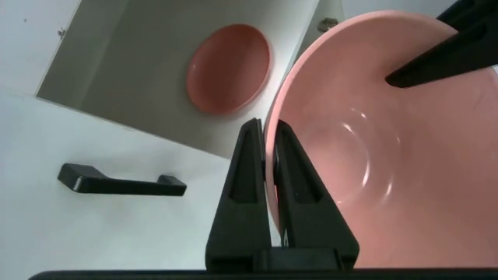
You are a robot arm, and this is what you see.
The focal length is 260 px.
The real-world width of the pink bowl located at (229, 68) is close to 17 centimetres.
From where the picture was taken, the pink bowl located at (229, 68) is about 44 centimetres away.
